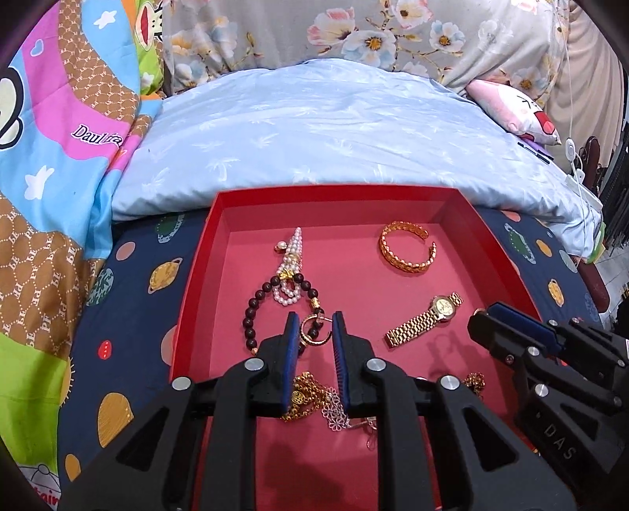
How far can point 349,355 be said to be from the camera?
84 mm

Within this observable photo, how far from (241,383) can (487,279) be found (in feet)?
0.690

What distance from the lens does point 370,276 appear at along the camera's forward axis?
20.1cm

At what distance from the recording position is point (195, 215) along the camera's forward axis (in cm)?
25.3

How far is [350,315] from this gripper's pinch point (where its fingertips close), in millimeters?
54

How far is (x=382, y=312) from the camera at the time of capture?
0.179 metres

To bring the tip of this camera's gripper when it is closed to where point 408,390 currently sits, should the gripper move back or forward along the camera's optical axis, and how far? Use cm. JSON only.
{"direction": "back", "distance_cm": 6.8}

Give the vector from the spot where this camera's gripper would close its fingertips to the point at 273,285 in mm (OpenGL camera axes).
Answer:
(-31, 12, -51)

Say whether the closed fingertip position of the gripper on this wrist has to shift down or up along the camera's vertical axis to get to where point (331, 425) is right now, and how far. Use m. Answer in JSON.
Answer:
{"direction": "down", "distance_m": 0.071}

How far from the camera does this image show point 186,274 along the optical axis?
7.81 inches

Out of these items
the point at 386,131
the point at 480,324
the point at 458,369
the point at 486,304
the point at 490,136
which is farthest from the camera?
the point at 490,136

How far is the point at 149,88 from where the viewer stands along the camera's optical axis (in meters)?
0.477

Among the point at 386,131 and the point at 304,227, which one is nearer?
the point at 304,227

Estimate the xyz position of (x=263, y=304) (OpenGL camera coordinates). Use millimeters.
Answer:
(-39, -38, -180)

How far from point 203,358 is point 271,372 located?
86mm

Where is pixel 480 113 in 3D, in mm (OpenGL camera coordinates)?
(637, 547, -647)

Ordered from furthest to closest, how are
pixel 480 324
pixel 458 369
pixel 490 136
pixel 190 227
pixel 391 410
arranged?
pixel 490 136
pixel 190 227
pixel 458 369
pixel 480 324
pixel 391 410

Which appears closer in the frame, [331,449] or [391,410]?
[391,410]

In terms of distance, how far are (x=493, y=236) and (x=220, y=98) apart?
24.80 inches

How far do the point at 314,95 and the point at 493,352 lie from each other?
603 millimetres

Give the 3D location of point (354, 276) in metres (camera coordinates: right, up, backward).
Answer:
(0.034, -0.017, -0.200)

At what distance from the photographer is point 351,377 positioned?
0.074 metres

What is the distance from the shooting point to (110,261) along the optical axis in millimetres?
209

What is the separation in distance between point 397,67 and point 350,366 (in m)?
1.102

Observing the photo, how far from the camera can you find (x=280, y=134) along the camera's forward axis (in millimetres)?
310

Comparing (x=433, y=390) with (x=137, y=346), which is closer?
(x=433, y=390)
